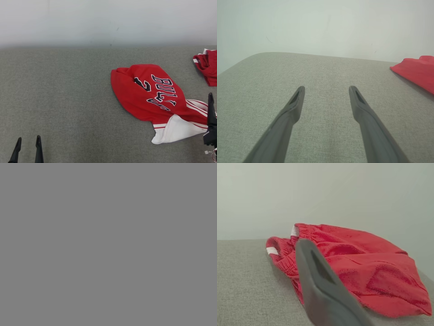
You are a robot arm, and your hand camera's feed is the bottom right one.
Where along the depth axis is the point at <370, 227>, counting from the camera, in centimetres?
The point at <370, 227> sits about 67.2 cm away.

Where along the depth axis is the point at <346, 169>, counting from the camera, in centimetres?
The point at <346, 169> sits about 58.7 cm away.

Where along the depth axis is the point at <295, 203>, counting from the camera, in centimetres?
The point at <295, 203> sits about 58.1 cm away.

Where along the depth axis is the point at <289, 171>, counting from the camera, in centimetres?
The point at <289, 171> sits about 54.6 cm away.

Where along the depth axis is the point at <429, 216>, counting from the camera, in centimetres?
The point at <429, 216> sits about 70.8 cm away.

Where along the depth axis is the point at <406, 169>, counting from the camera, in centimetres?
The point at <406, 169> sits about 63.2 cm away.

